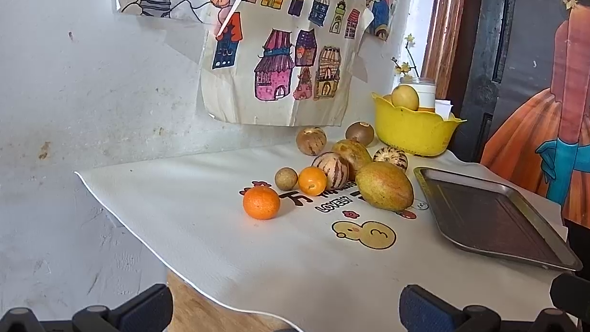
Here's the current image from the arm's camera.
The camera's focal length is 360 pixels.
| the metal tray at (486, 218) → the yellow bowl at (422, 133) length | 11 inches |
| the small brown fruit at (310, 140) camera depth | 22 inches |
